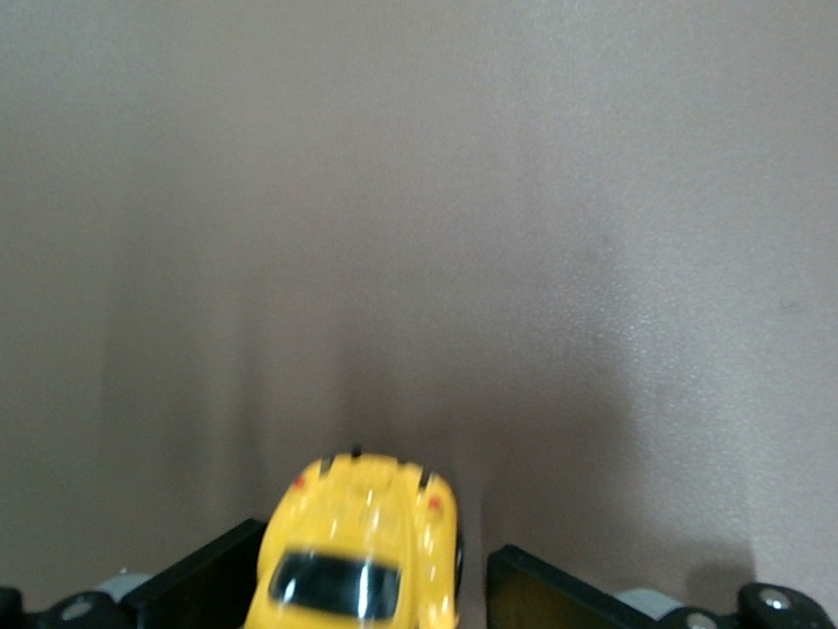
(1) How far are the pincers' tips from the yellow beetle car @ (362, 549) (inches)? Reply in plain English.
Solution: Straight-line range from the fingertips to the yellow beetle car @ (362, 549): 2.7 inches.
